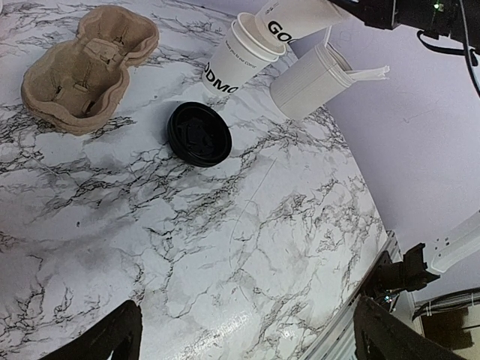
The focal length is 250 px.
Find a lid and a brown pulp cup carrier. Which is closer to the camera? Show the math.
Lid: at (199, 133), depth ~ 33.5 cm
Brown pulp cup carrier: at (73, 88), depth ~ 23.1 cm
Comparison: 23.1 < 33.5
Closer to the camera: brown pulp cup carrier
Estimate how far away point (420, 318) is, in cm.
62.4
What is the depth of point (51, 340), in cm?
15.0
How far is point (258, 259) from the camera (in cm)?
32.6
